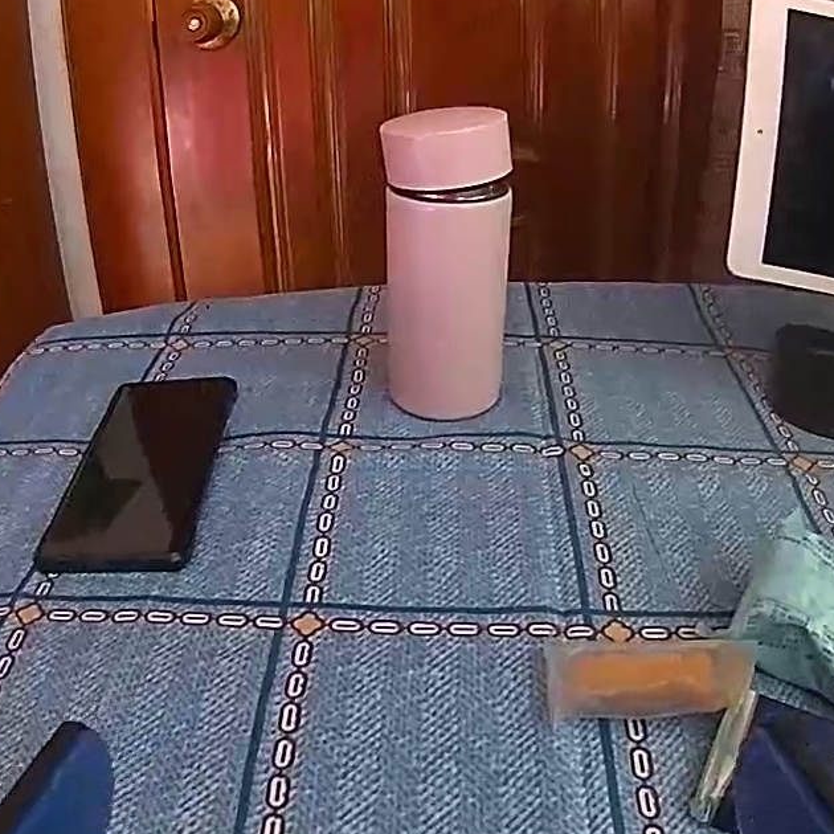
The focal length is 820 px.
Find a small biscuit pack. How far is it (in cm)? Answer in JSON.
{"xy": [644, 681], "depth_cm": 27.5}
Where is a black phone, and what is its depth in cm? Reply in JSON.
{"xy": [142, 473], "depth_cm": 40.2}
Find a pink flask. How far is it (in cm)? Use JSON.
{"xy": [446, 261], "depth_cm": 39.6}
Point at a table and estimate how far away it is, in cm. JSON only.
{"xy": [425, 567], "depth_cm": 35.5}
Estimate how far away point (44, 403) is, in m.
0.48
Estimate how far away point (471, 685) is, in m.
0.30
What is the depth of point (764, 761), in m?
0.10
